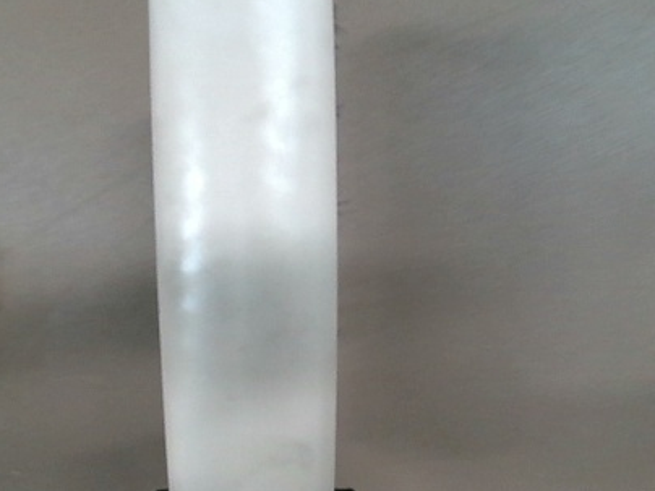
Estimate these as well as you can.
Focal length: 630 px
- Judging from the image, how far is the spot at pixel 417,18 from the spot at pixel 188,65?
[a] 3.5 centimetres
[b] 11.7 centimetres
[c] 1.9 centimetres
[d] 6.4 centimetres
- b
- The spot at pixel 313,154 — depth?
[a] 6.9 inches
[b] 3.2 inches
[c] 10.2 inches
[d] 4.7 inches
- d
